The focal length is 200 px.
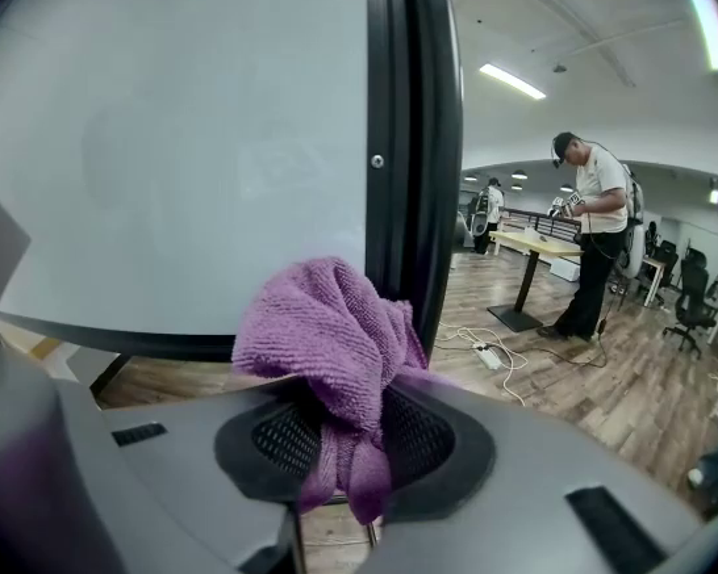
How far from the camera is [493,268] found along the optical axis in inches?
113.31

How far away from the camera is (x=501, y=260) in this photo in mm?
3302

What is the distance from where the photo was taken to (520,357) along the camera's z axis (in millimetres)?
1172

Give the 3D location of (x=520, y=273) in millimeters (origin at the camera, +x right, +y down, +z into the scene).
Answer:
(2580, -191, 2676)

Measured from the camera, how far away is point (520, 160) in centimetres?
318.2

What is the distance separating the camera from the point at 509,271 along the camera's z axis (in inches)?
109.24

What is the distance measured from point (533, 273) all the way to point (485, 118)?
413.8cm

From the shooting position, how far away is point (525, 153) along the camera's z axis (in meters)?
2.978

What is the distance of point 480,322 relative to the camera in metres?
1.589

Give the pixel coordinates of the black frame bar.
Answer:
(403,147)

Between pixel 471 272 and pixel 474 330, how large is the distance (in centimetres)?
153.1

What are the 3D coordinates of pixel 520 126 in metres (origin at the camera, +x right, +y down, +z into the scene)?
(3.266, -3.211, 2.643)

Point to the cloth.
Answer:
[332, 342]

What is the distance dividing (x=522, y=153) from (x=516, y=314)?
3.988 m

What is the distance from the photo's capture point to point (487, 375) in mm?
1093
